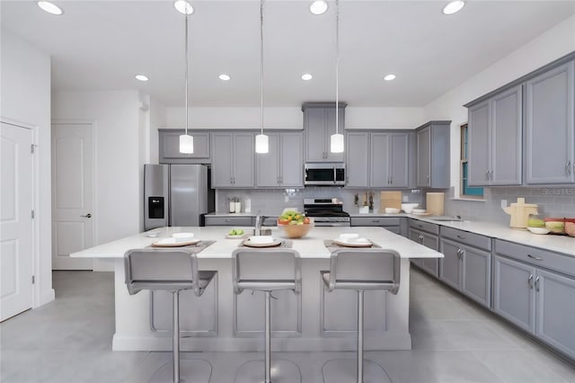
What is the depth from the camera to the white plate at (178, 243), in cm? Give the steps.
Opposite edges: (153, 242), (198, 242)
Real size across the view: about 33.2 cm
Size in pixels = 198 - 153 = 45 px
Focal length: about 280 px
Distance from the camera = focal length * real size / size in pixels = 280 * 33.2 / 45 = 206.6 cm
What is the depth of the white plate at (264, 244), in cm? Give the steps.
Opposite edges: (242, 243), (282, 243)
Real size across the view: about 28.5 cm
Size in pixels = 282 - 242 = 40 px
Distance from the camera = focal length * real size / size in pixels = 280 * 28.5 / 40 = 199.5 cm
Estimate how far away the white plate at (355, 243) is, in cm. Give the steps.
Opposite edges: (333, 242), (372, 242)
Real size across the view: about 28.2 cm
Size in pixels = 372 - 333 = 39 px
Distance from the camera = focal length * real size / size in pixels = 280 * 28.2 / 39 = 202.5 cm
